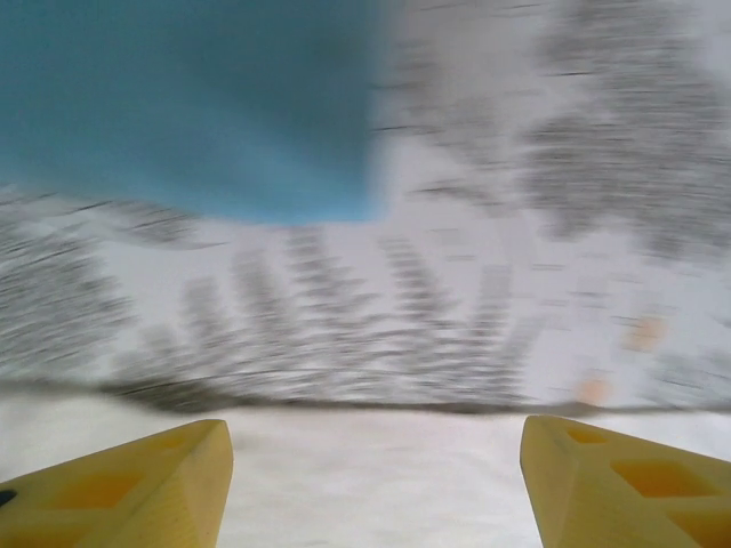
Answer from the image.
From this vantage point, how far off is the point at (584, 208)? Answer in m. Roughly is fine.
Maybe 0.17 metres.
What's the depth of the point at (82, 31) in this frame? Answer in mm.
Somewhere near 95 millimetres.
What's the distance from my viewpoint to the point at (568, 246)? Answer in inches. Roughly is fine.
Depth: 7 inches.
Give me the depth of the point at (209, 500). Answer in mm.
I'd estimate 82 millimetres.
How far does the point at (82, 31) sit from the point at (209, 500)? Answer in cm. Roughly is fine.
roughly 10 centimetres
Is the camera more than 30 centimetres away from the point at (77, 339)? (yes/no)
no
